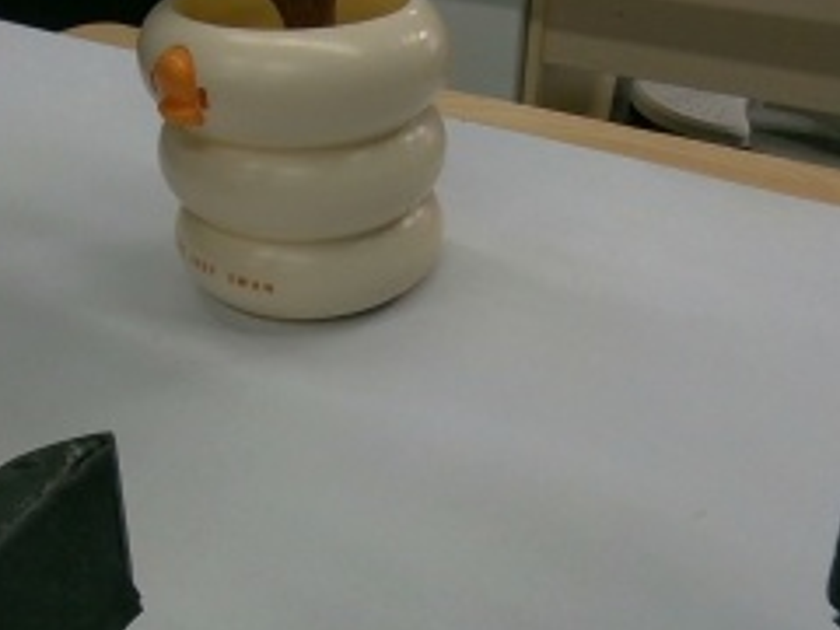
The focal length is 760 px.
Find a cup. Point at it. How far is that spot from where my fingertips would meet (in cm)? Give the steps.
Where the fingertips would meet: pixel (471, 456), depth ≈ 11.2 cm
Cup: pixel (302, 166), depth ≈ 24.0 cm
Ahead = object depth − fingertip depth = 24.0 − 11.2 = 12.8 cm
Right of the fingertips ≈ -4.3 cm
Down from the fingertips ≈ -8.4 cm
Distance = √(ahead² + right² + down²) = √(12.8² + (-4.3)² + (-8.4)²) = 15.9 cm
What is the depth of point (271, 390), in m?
0.255
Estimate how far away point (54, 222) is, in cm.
34.0
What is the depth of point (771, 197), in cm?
35.9
